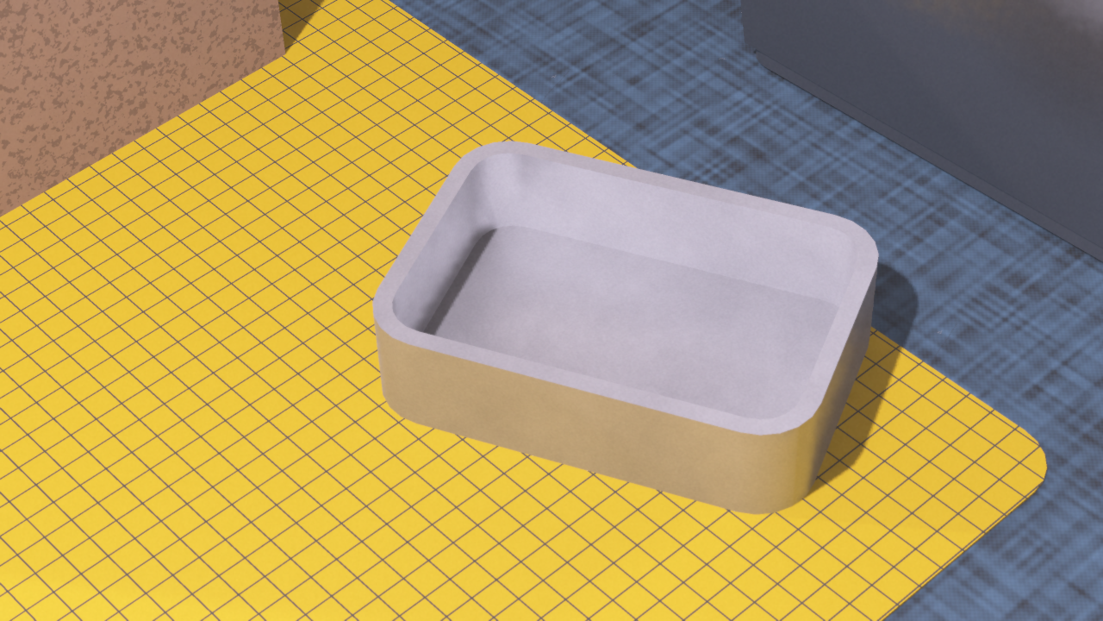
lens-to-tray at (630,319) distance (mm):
690
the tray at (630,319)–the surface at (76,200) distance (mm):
193
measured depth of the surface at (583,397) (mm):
629
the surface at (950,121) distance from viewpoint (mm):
717
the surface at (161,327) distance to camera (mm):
697
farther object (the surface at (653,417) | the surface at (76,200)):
surface at (76,200)
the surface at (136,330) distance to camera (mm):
696
